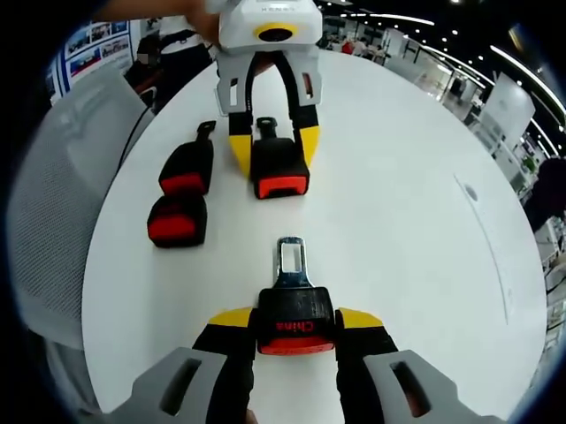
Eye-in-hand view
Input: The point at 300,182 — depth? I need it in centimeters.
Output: 17 cm.
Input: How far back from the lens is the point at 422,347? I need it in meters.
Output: 0.11 m.
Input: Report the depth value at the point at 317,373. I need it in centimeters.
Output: 11 cm.
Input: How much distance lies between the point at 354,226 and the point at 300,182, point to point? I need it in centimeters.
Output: 7 cm.
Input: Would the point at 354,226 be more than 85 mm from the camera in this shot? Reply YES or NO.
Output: YES.
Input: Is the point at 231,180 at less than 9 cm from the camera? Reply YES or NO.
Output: NO.
